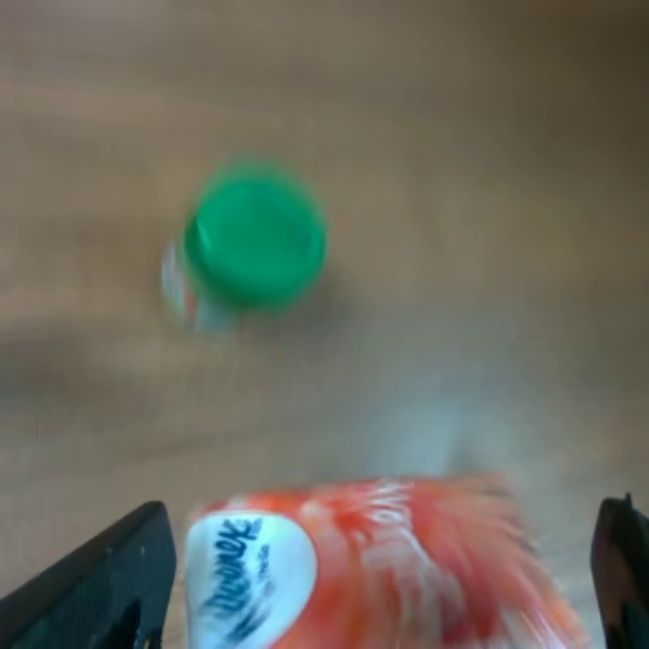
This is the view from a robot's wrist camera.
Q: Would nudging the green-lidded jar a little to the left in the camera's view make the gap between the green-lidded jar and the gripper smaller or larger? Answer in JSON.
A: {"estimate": "larger"}
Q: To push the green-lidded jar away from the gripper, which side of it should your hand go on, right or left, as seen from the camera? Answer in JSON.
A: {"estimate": "right"}
